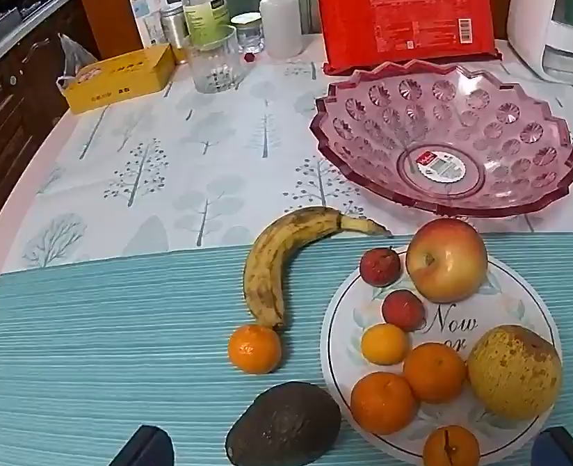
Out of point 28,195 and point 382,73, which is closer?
point 382,73

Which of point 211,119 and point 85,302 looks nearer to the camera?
point 85,302

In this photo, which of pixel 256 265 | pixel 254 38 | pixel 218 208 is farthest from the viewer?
pixel 254 38

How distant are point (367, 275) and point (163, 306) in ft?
0.61

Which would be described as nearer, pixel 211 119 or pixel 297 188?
pixel 297 188

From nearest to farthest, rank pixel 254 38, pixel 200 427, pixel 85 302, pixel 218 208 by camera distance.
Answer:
pixel 200 427 → pixel 85 302 → pixel 218 208 → pixel 254 38

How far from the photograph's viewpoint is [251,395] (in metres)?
0.31

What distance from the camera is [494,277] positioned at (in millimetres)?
350

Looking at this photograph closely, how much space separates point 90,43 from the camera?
6.001 ft

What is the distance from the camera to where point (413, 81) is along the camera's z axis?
492 millimetres

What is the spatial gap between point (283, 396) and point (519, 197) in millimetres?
288

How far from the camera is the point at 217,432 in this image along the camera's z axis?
0.968ft

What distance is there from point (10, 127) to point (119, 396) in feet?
4.88

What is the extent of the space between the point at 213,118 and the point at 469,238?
0.39 meters

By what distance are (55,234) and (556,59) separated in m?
0.76

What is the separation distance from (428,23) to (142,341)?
0.57 meters

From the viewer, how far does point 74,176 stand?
0.55m

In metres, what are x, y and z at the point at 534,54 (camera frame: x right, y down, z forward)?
(0.375, -0.305, 0.558)

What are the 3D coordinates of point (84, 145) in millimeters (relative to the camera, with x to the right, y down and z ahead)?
(-310, -144, 597)

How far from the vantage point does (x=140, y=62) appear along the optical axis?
0.66 m

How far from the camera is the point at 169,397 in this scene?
319 mm

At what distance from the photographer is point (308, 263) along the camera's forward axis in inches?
15.21

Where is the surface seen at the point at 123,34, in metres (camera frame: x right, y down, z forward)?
(-0.334, -0.407, 0.753)
